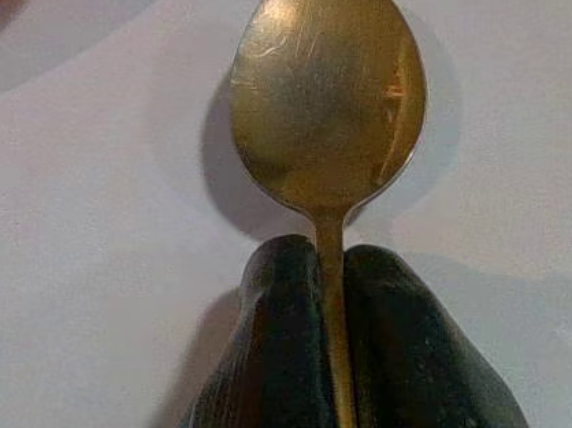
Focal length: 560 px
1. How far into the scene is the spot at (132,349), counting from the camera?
11.8 centimeters
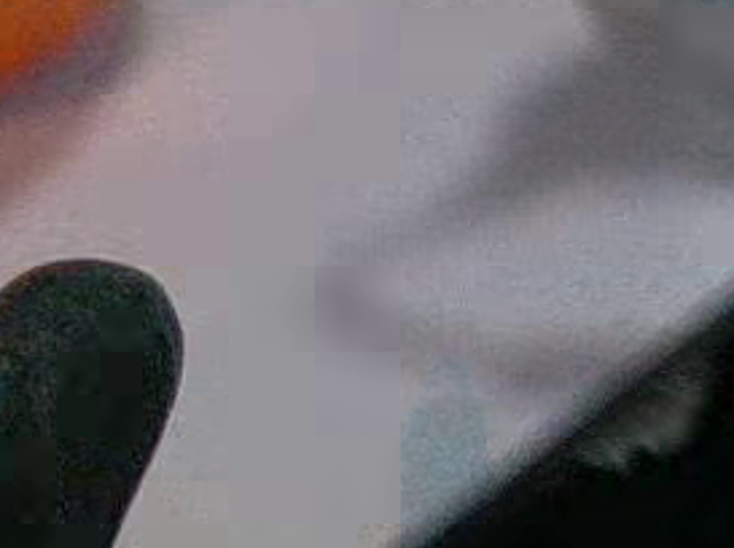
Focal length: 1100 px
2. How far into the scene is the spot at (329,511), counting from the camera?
21.9 centimeters
